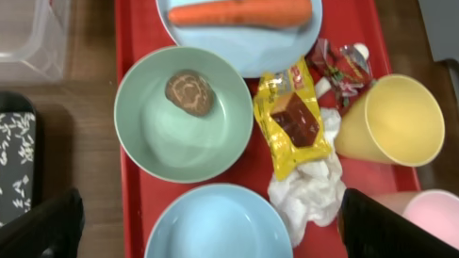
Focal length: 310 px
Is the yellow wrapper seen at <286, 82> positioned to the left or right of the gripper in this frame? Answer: Right, no doubt.
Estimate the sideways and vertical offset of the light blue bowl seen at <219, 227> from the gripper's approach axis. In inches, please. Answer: It's 0.2 inches right and 6.5 inches down in the gripper's frame.
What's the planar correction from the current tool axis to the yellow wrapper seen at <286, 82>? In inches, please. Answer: To line the gripper up with the yellow wrapper seen at <286, 82> in its own frame, it should move 2.6 inches right and 1.5 inches down.
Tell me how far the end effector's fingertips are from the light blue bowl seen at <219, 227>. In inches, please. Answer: Roughly 8.3 inches.
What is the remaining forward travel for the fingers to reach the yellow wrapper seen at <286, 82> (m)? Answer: About 0.183 metres.
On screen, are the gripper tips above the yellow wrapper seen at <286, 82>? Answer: No.
